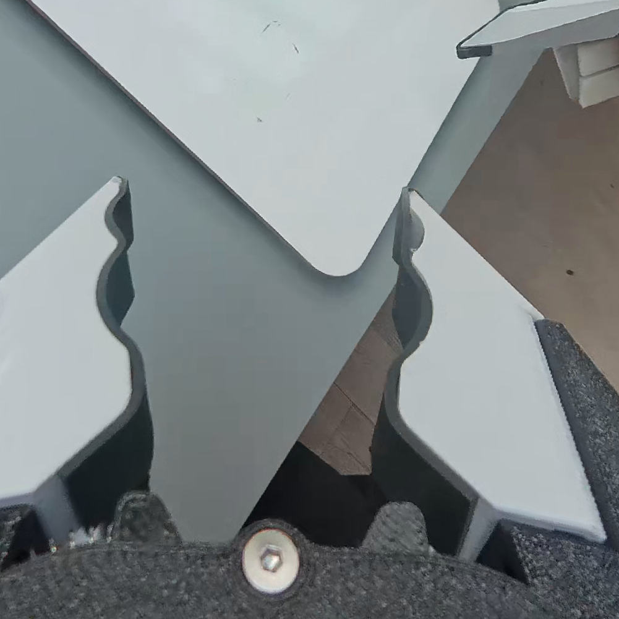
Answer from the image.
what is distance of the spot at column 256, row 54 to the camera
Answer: 21.5 cm
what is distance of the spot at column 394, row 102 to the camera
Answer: 26.1 cm
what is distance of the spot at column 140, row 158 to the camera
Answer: 18.5 cm
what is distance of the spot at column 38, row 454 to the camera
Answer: 6.6 cm
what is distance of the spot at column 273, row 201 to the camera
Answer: 21.7 cm
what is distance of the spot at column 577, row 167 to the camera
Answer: 168.7 cm
